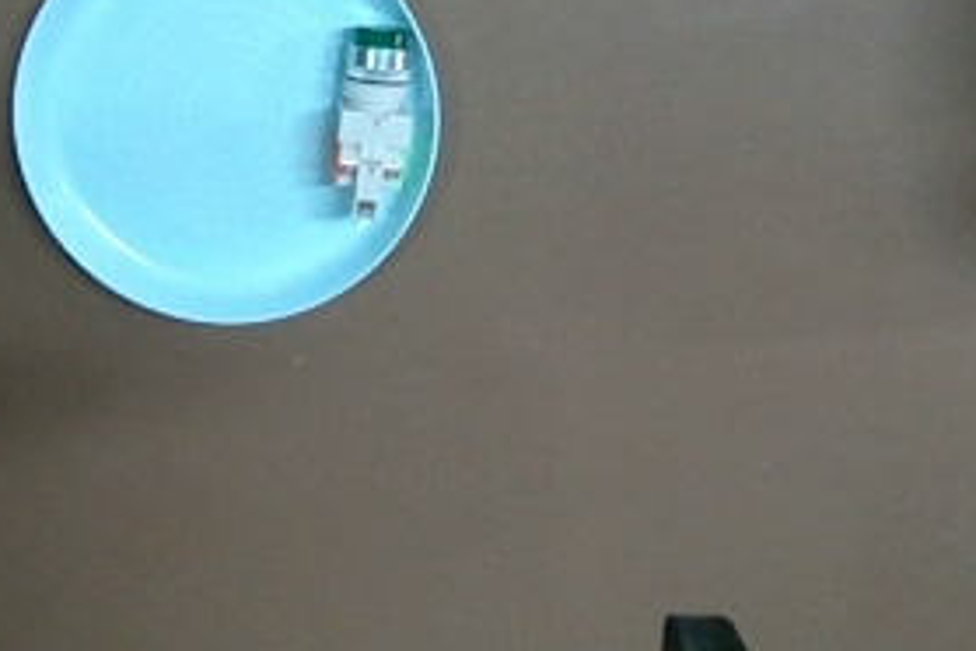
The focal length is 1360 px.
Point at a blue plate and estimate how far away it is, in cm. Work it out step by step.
Location: (169, 148)
Endpoints: (12, 115), (439, 115)
Size in the image = 439 - 12 = 427 px
Physical size ~ 18.5 cm
Depth = focal length * physical size / size in the image = 1360 * 18.5 / 427 = 58.9 cm
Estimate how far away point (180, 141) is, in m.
0.600
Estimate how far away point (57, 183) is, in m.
0.599
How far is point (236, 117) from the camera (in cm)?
59.8
